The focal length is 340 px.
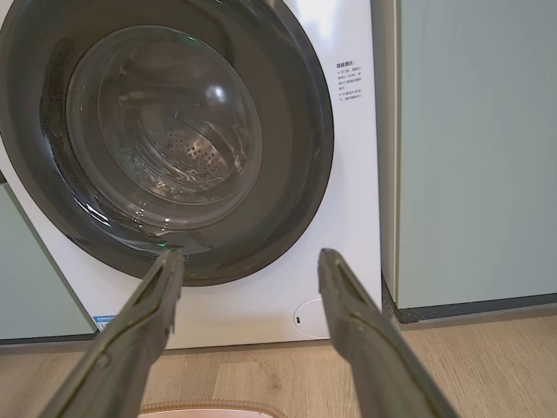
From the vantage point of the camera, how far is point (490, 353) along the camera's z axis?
65.6 cm

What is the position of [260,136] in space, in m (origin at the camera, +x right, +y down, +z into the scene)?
(-0.027, -0.104, 0.477)

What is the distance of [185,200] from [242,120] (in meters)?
0.18

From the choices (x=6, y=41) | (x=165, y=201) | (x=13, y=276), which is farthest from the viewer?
(x=13, y=276)

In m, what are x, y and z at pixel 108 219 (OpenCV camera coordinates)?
(-0.295, 0.019, 0.554)

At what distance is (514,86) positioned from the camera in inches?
18.53

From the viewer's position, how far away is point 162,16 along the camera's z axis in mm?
405

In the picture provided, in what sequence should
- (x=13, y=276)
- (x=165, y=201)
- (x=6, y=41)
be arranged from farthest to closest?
(x=13, y=276)
(x=165, y=201)
(x=6, y=41)

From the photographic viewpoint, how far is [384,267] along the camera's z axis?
63.6cm

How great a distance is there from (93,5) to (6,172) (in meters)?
0.33

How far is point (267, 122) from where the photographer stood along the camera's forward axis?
46.3cm

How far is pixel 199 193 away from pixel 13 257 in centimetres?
43.2

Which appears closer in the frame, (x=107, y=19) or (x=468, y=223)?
(x=107, y=19)

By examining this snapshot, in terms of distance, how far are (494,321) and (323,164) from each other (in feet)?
1.75

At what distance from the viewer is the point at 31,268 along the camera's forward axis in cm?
64.4

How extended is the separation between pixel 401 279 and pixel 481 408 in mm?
234

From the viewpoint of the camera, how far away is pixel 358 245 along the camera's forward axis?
0.58 metres

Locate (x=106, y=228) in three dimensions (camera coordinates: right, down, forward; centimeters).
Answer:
(-29.9, 3.5, 55.5)

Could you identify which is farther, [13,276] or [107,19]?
[13,276]

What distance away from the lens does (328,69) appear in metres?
0.44

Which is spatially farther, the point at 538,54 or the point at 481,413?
the point at 481,413

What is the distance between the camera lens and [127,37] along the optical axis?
42.4cm

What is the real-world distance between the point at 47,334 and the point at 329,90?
829 millimetres
